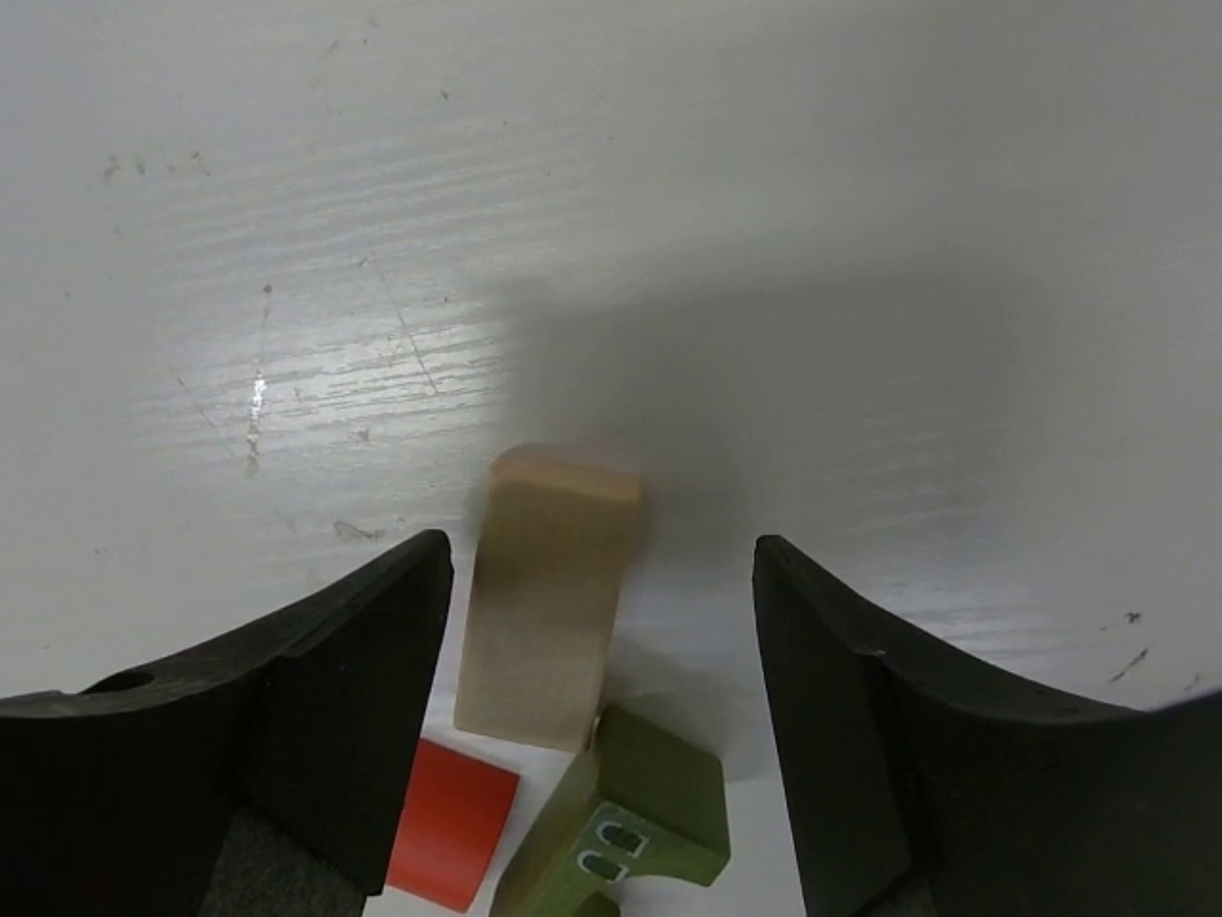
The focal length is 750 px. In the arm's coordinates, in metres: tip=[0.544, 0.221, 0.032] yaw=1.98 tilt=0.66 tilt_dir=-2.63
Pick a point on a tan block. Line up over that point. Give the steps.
Tan block: at (550, 602)
Going straight down, the gripper lands at: (598, 549)
Error right in the picture ~ -0.009 m
Error up in the picture ~ -0.008 m
Picture right, in the arm's axes = (cos(yaw), sin(yaw)) = (cos(1.98), sin(1.98)) = (-0.398, 0.917)
Picture up, in the arm's axes = (-sin(yaw), cos(yaw)) = (-0.917, -0.398)
Move = error right * picture right + error up * picture up = -0.009 * (-0.398, 0.917) + (-0.008) * (-0.917, -0.398) = (0.011, -0.005) m
Goal = tip + move = (0.544, 0.221) + (0.011, -0.005) = (0.555, 0.216) m
Length of the move = sqrt(0.011**2 + (-0.005)**2) = 0.012 m
Already lined up (within 0.02 m)? 0.012 < 0.02, so yes
